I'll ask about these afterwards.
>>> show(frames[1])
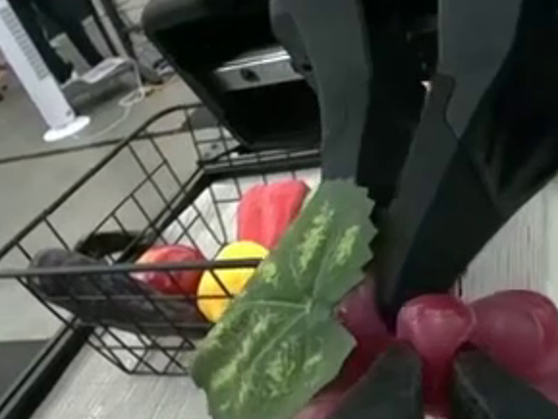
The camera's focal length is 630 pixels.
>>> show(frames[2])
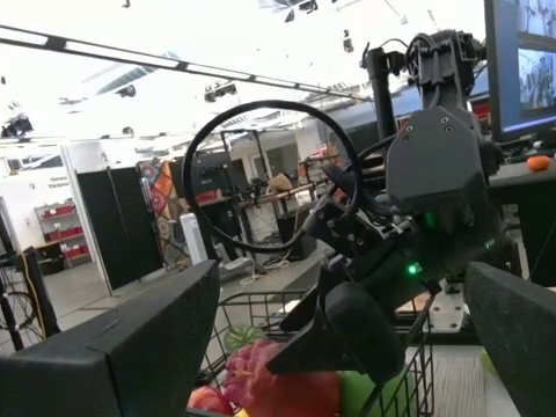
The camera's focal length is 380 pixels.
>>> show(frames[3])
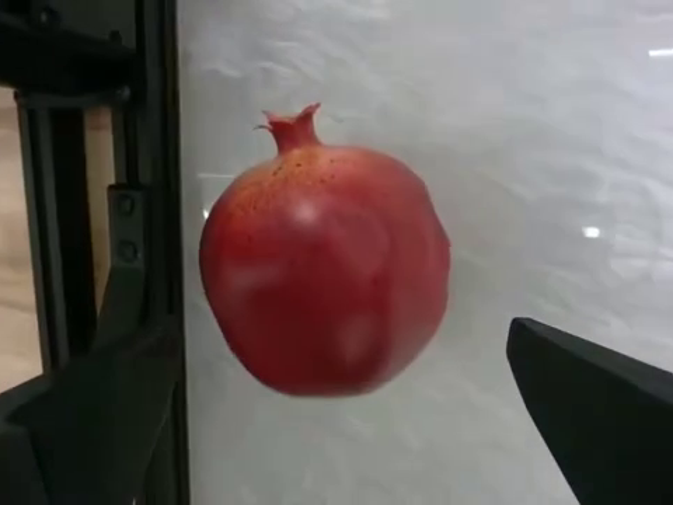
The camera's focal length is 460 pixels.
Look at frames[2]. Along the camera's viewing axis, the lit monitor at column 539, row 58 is 80.9 cm out.
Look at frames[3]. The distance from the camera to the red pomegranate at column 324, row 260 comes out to 12.3 cm.
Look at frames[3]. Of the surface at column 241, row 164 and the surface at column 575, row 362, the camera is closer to the surface at column 575, row 362.
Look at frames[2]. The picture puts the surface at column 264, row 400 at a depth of 31.7 cm.
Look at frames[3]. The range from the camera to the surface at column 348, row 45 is 17.8 cm.
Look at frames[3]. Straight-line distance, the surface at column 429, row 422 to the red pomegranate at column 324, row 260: 11.3 cm.
